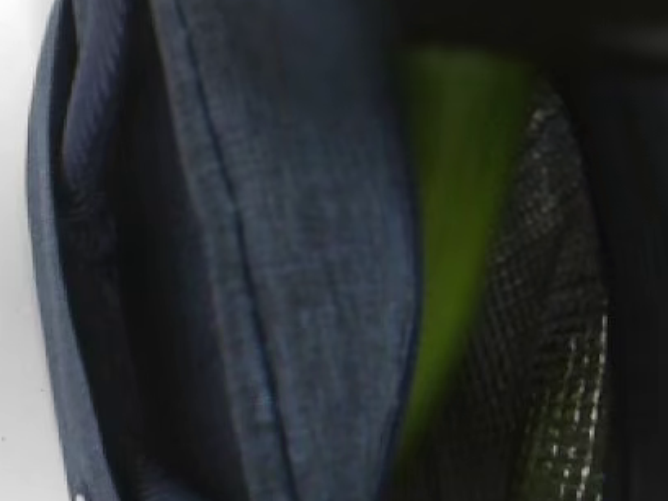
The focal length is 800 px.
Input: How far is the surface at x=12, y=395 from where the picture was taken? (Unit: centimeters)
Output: 31.0
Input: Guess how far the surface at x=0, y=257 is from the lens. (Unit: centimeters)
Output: 31.7
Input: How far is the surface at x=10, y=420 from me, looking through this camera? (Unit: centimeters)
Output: 30.8
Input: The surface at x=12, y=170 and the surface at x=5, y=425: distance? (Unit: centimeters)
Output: 10.3
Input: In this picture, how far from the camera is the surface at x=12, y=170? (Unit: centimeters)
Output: 32.2
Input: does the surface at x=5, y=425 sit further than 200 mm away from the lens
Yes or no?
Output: yes
